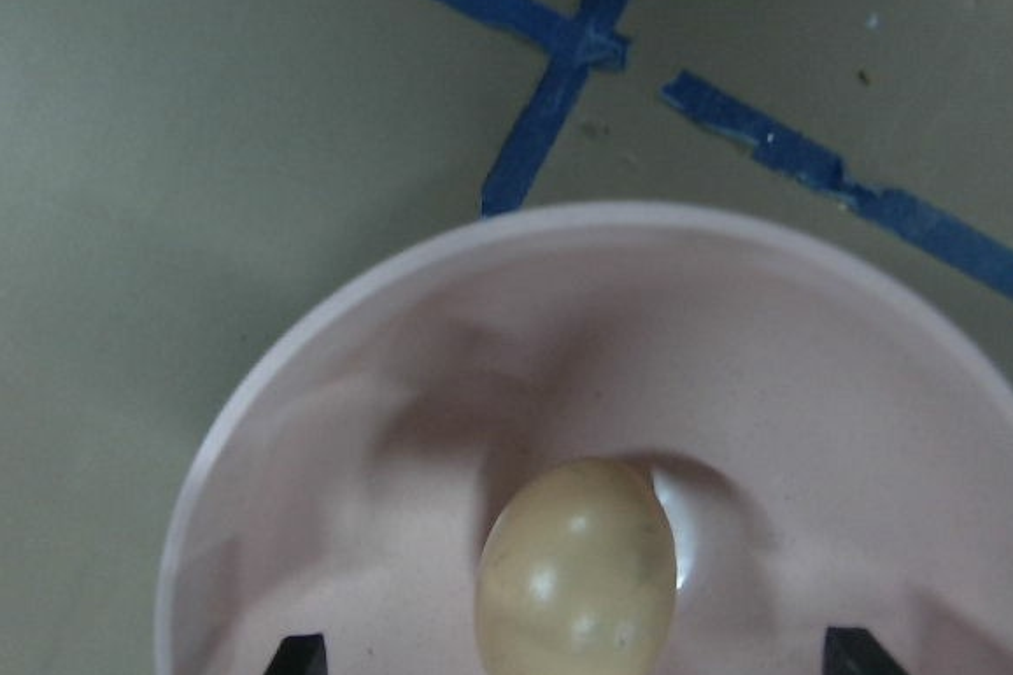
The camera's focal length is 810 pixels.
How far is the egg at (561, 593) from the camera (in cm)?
17.0
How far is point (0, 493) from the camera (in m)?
0.202
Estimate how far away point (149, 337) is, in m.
0.195
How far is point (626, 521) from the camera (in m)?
0.168
